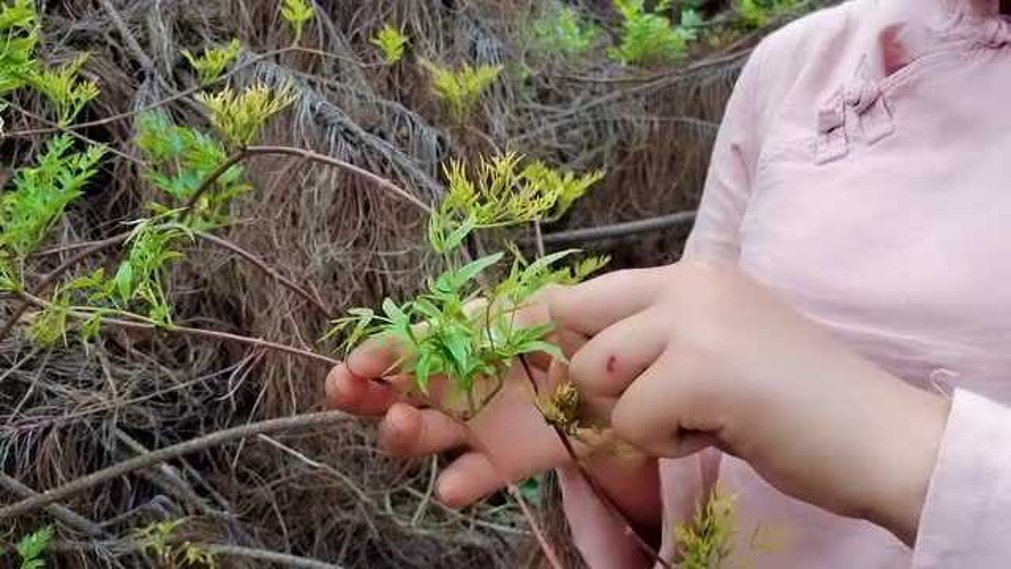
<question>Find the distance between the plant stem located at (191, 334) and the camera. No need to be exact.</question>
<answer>I'd say 69 centimetres.</answer>
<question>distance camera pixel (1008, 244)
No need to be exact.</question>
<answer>Depth: 64 centimetres.</answer>
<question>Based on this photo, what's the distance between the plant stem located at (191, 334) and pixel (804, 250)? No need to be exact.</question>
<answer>Somewhere around 24 centimetres.</answer>
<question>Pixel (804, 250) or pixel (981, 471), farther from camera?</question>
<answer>Pixel (804, 250) is deeper.</answer>
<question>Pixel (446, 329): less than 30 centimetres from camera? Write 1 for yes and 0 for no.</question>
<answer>0</answer>
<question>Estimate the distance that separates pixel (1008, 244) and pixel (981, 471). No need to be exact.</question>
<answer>It comes to 12 centimetres.</answer>
